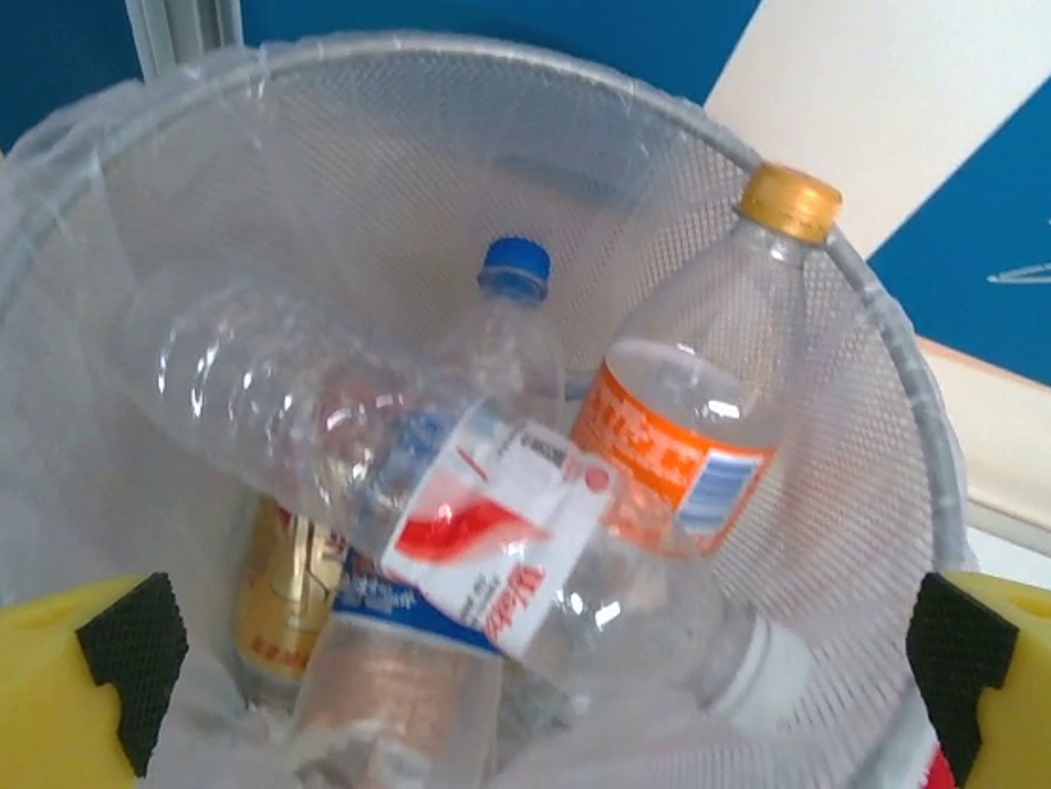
**Question:** How long is the bottle at (685, 405), measured along its longest visible side, in millimeters? Just the number.
**Answer:** 112

**Question:** how wide the bottle at (685, 405) is, in millimeters? Just the number.
**Answer:** 59

